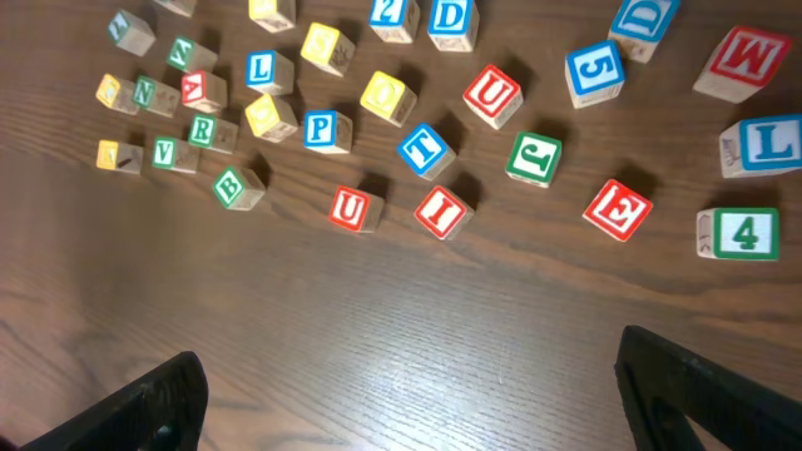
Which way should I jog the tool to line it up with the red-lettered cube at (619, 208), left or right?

right

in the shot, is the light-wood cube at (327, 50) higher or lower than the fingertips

higher

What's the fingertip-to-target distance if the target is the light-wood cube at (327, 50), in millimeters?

311

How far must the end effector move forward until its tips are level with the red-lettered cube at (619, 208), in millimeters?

166

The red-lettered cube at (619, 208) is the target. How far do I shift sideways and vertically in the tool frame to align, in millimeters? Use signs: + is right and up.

140, -26

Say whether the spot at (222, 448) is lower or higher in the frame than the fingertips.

lower

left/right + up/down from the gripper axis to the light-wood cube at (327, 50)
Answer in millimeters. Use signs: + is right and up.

-60, 62

